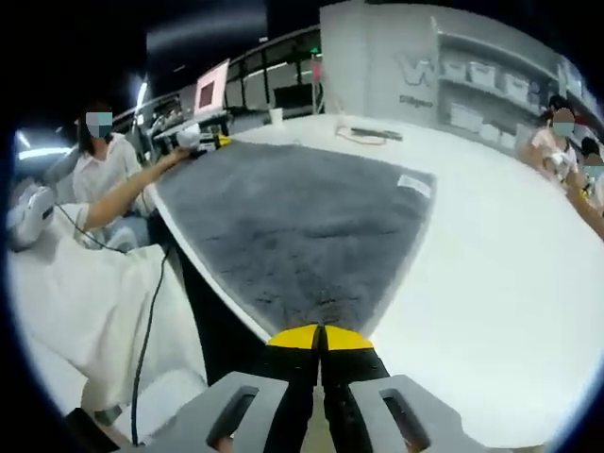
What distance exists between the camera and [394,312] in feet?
0.413

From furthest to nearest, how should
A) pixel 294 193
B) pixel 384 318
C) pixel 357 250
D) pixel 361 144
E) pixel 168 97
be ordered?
pixel 168 97, pixel 361 144, pixel 294 193, pixel 357 250, pixel 384 318

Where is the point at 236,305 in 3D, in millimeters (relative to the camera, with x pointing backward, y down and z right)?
(-141, 54, -60)

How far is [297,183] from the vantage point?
0.283 metres

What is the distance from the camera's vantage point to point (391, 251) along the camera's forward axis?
0.553 feet

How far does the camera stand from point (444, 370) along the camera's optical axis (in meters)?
0.085

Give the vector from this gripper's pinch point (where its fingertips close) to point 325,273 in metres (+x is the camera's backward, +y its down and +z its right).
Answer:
(-0.029, -0.026, -0.002)

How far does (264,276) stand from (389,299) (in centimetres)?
9.9

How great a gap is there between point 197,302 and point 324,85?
282.4 cm

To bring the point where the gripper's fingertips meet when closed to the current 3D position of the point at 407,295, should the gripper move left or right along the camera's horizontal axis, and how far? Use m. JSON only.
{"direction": "right", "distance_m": 0.059}

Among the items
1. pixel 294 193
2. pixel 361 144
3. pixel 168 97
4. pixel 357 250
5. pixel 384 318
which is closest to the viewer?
pixel 384 318

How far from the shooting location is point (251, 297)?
144 millimetres

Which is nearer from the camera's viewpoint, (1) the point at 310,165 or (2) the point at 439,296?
(2) the point at 439,296

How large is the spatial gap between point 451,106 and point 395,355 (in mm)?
2321

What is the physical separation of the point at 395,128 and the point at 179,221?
831mm

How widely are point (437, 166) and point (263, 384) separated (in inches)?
17.85

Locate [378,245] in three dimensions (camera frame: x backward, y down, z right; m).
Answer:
(-0.175, 0.009, 0.059)

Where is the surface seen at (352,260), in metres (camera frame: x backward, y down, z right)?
(-0.164, 0.021, 0.032)

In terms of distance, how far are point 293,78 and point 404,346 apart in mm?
3898

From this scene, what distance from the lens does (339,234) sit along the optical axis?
19.0 centimetres

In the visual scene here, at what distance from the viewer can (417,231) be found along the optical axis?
0.614 ft

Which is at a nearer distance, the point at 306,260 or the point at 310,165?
the point at 306,260

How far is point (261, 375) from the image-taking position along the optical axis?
0.061m

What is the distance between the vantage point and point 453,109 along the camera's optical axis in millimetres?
1366

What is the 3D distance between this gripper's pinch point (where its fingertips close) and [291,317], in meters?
0.027

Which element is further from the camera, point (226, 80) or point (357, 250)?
point (226, 80)

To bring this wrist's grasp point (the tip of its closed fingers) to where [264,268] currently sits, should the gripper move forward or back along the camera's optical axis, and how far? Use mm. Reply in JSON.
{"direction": "forward", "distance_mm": 37}
